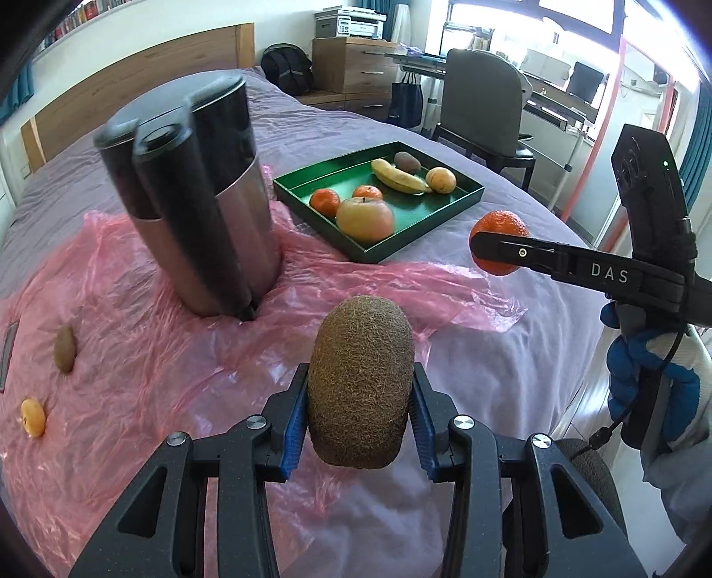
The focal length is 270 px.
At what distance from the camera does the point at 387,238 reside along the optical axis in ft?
1.028

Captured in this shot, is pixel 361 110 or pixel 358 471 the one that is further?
pixel 361 110

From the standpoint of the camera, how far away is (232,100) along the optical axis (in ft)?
0.439

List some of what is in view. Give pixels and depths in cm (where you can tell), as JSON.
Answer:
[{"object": "small orange fruit", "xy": [34, 416]}, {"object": "brown kiwi", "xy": [361, 383], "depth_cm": 9.0}, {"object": "chair", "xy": [483, 111], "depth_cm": 84.3}, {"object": "dark phone", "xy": [7, 356]}, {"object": "pink plastic sheet", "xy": [156, 365], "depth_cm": 22.7}, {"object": "loose kiwi", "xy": [66, 349]}]

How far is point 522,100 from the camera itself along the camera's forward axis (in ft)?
2.277

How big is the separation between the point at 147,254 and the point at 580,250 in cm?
45.6

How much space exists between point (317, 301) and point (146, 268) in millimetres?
255

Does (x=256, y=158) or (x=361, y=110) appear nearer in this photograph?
(x=256, y=158)

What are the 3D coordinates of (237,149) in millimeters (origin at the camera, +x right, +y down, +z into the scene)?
(-89, -113, 167)

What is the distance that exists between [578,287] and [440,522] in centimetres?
36.6

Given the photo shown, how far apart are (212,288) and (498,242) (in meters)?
0.188

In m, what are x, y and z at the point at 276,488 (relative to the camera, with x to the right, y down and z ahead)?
(-0.064, 0.149, 0.174)

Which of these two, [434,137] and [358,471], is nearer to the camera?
[358,471]

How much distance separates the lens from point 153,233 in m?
0.172

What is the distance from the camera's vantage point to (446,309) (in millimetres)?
265

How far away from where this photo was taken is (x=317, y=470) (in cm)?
18.9

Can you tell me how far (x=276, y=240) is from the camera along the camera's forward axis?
30.0cm

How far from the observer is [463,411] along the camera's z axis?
8.56 inches
